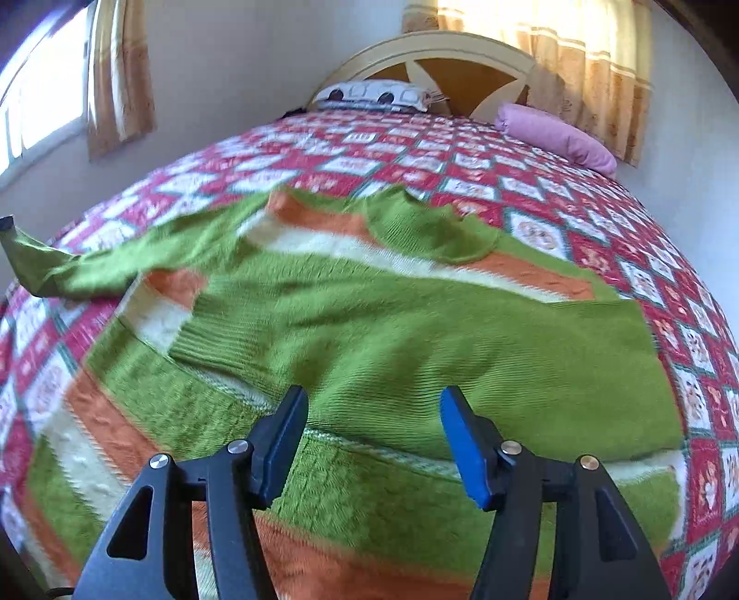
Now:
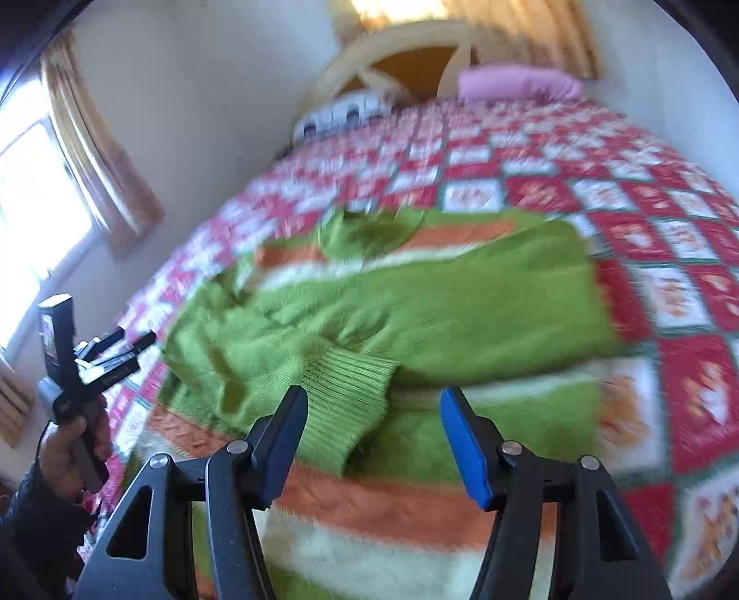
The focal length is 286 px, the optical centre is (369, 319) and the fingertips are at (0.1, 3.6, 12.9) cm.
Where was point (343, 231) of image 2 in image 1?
[410, 215]
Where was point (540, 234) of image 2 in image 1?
[626, 312]
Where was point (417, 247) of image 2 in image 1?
[496, 272]
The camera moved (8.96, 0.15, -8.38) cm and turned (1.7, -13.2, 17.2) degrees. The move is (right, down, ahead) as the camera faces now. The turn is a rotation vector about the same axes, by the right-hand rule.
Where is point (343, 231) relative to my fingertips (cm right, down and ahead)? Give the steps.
Same point in image 1: (410, 215)
Lens distortion: small
Without the rotation = (410, 215) rotated by (-1.7, 13.2, -17.2) degrees = (445, 202)
Parallax in x = 445 - 343 = 102 px
Pixels from centre = 445 - 369 = 76 px
Depth = (focal length * move right - pixels from centre * move ahead) / parallax = (286 * 8.96 - 76 * (-8.38)) / 102 = (2562.56 - (-636.88)) / 102 = 3199.44 / 102 = 31.4 cm
Right of the camera ~ -3.0 cm
Down from the camera ~ -10.0 cm
Offset = (right, down, depth) - fingertips = (-3.0, -10.0, 31.4) - (0.1, 3.6, 12.9) = (-3.1, -13.6, 18.5) cm
Is that point where the fingertips would close? no
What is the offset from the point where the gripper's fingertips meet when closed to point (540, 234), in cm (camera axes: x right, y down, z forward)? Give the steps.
Same point in image 1: (626, 312)
Lens distortion: too large to triangulate
Depth ~ 20.2 cm
Right of the camera ~ 14.4 cm
Down from the camera ~ -7.2 cm
Offset = (right, down, depth) - fingertips = (14.4, -7.2, 20.2) - (0.1, 3.6, 12.9) = (14.3, -10.8, 7.3) cm
Is that point where the fingertips would close? no
